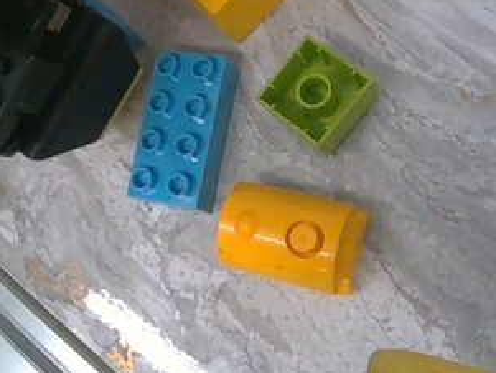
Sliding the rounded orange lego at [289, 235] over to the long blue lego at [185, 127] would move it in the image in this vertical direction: up.
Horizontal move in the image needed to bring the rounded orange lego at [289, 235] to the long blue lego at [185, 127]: left.
